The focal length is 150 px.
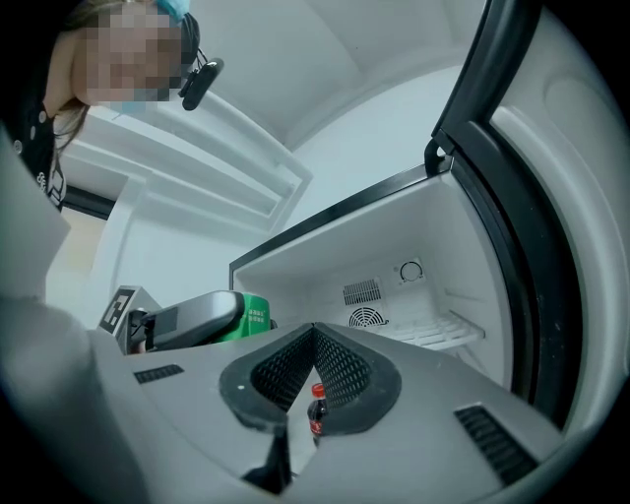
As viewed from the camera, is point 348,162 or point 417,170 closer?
point 417,170

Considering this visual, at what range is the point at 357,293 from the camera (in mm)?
340

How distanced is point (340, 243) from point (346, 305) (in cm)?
20.2

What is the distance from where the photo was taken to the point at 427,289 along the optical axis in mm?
256

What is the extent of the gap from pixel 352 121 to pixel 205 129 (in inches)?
39.38

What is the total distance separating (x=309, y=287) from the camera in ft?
1.388

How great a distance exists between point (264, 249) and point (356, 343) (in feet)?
0.663

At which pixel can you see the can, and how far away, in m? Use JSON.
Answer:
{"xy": [254, 314], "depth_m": 0.114}

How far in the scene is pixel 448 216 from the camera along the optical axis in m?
0.128

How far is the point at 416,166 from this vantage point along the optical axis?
124 millimetres

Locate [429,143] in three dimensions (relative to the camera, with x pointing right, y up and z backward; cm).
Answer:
(10.2, 9.6, -9.4)

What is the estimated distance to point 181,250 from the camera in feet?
2.108

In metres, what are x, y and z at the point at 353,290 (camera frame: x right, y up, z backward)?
(0.095, -0.097, -0.348)

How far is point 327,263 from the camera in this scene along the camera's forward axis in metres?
0.295

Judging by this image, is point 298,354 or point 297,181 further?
point 297,181

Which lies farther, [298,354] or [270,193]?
[270,193]

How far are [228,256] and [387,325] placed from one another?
3.016 ft

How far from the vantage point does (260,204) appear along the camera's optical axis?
46.00 inches
